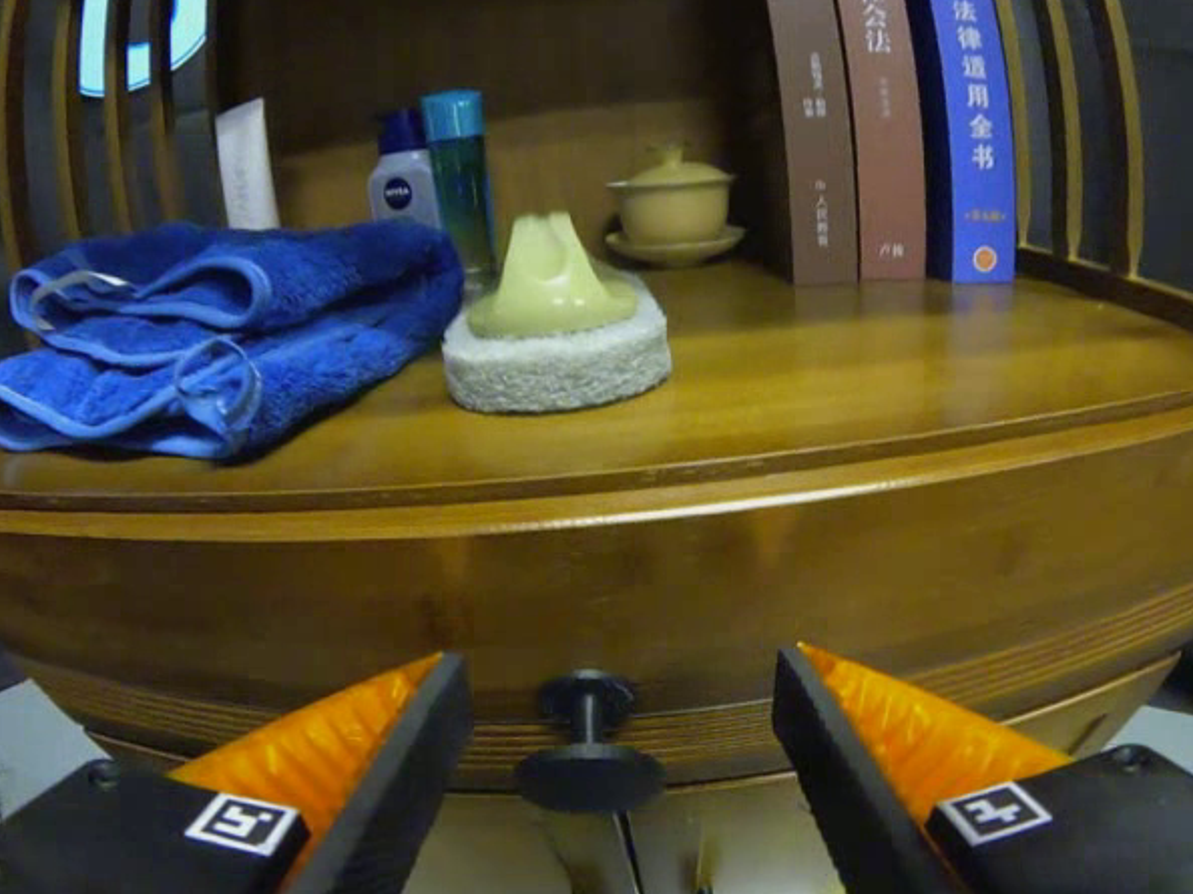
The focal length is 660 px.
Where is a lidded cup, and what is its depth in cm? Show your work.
Position in the image: (673, 199)
Edge pixels: (615, 208), (728, 208)
Apparent size = 728 - 615 = 113 px
Physical size ≈ 6.7 cm
Depth = focal length · physical size / apparent size = 660 · 6.7 / 113 = 39.1 cm
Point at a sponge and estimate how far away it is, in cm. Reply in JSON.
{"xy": [557, 360], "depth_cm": 18.2}
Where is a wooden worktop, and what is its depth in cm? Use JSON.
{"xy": [924, 396], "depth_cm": 17.0}
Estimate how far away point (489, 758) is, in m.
0.146
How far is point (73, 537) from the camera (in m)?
0.133
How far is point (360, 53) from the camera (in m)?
0.400
